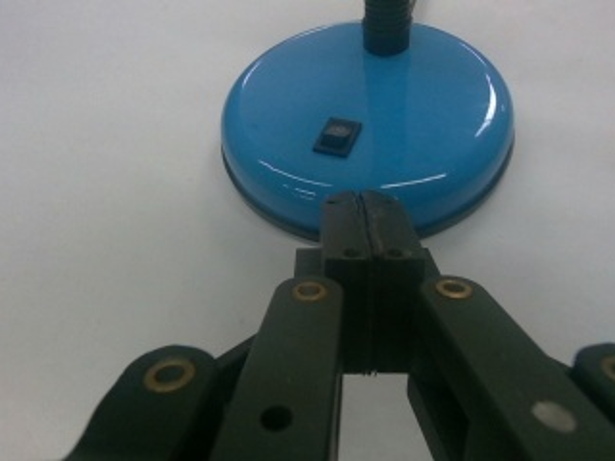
Of the surface at (287, 298) and the surface at (47, 24), the one farther from the camera is the surface at (47, 24).
Of the surface at (0, 237) and the small black switch at (337, 135), the one farther from the camera is the surface at (0, 237).
Of the surface at (97, 373) and the surface at (442, 413), the one farther from the camera is the surface at (97, 373).
In camera coordinates, the surface at (389, 314) has a depth of 3 inches.
